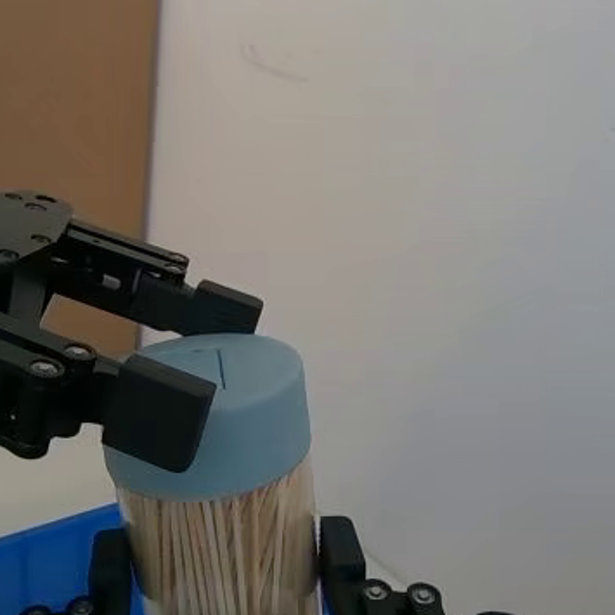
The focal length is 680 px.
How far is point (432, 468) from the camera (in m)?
0.525
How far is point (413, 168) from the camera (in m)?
0.507
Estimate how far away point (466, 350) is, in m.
0.486
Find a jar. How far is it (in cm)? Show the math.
Position in the image: (222, 530)
Endpoints: (125, 518), (314, 505)
Size in the image = sqrt((314 - 125)^2 + (518 - 505)^2) = 189 px
Real size: about 4.1 cm
Depth = focal length * real size / size in the image = 680 * 4.1 / 189 = 14.8 cm
